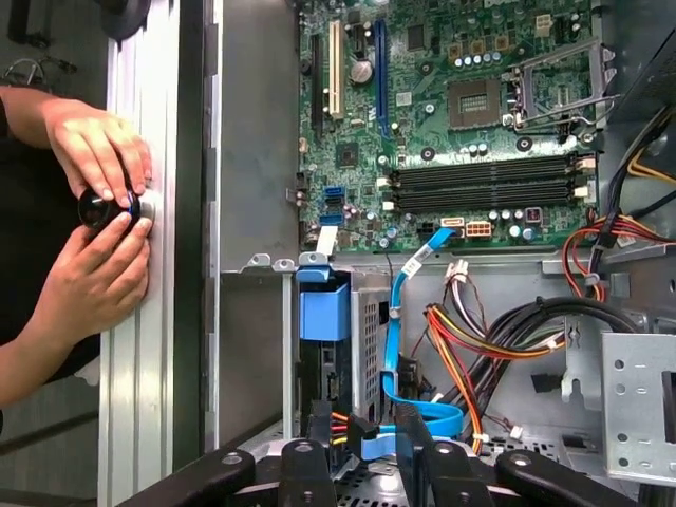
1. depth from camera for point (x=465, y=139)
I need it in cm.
34.4 centimetres
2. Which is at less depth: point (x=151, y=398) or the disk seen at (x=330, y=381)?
The disk seen at (x=330, y=381)
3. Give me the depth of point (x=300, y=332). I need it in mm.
231 millimetres
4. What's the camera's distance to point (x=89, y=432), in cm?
149.8 centimetres
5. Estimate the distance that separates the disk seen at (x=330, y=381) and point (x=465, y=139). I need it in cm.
22.9 centimetres
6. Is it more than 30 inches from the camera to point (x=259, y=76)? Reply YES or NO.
NO
